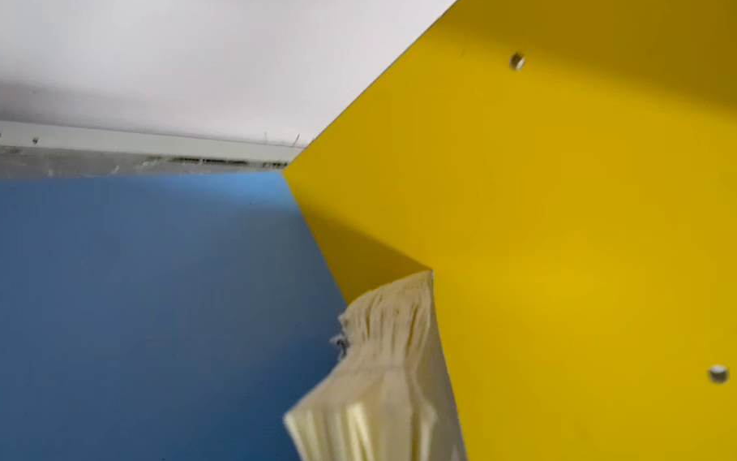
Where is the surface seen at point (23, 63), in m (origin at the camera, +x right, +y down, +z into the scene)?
(-0.221, -0.100, 0.345)

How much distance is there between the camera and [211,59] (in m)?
0.431

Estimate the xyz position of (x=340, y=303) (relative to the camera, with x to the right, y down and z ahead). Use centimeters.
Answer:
(-1.3, 3.2, 26.6)

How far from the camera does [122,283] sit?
0.610 feet

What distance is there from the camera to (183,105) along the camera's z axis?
0.459m

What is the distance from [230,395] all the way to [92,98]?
0.289 metres

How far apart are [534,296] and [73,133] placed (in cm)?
33.7

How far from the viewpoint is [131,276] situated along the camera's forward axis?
19.0 centimetres

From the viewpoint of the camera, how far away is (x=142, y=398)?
173mm

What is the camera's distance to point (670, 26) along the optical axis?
0.595 feet

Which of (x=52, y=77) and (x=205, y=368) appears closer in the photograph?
(x=205, y=368)

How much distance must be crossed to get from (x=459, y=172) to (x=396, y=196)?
3.1 centimetres

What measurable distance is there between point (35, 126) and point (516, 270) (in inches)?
13.28

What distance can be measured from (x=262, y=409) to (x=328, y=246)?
85mm

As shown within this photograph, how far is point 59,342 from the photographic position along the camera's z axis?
162 millimetres

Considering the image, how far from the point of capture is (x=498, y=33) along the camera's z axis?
21.0 centimetres

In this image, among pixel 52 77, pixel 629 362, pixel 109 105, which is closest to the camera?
pixel 629 362

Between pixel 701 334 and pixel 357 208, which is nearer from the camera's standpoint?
pixel 701 334

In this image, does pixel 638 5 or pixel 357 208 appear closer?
pixel 638 5

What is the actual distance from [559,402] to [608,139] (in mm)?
97

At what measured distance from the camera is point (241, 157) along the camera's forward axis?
509mm

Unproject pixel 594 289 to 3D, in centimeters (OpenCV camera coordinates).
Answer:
(8.4, 2.0, 20.5)

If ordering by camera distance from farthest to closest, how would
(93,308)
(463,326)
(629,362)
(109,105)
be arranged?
(109,105) > (463,326) > (629,362) > (93,308)
